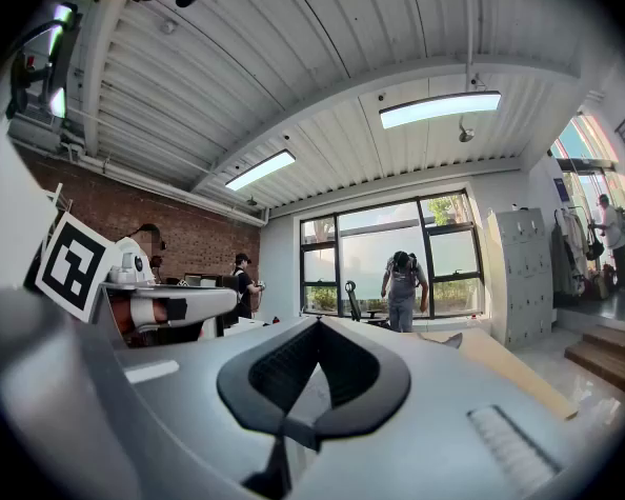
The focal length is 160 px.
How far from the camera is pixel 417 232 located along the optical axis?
2.460 m

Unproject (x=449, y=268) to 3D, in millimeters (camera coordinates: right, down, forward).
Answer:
(2255, 343, 2100)

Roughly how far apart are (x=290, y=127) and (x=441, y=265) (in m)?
2.999

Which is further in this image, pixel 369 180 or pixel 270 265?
pixel 270 265

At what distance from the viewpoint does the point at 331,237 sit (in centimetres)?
332.3

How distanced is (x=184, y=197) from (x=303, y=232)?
2.502 metres

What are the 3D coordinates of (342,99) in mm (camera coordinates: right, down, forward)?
(237, -1257, 992)

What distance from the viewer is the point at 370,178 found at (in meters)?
2.524

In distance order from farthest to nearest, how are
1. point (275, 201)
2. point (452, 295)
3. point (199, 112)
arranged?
point (275, 201), point (452, 295), point (199, 112)

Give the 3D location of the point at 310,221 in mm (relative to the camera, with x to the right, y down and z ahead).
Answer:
(-38, -661, 3642)

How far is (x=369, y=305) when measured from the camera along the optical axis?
108.58 inches

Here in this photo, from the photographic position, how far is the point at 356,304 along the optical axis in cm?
218.7

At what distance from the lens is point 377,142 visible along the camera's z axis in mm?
1704

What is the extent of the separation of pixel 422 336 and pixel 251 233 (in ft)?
12.459

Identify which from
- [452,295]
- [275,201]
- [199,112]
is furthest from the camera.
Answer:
[275,201]

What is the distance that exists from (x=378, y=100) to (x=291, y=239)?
286.5 cm

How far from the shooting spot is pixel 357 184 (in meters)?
2.700

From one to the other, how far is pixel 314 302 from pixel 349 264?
1.145 meters

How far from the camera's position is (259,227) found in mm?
4007

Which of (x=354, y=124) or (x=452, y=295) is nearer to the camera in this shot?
(x=354, y=124)

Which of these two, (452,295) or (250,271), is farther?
(250,271)

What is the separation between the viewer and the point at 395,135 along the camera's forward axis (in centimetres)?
154.4

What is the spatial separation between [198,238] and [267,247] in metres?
1.575
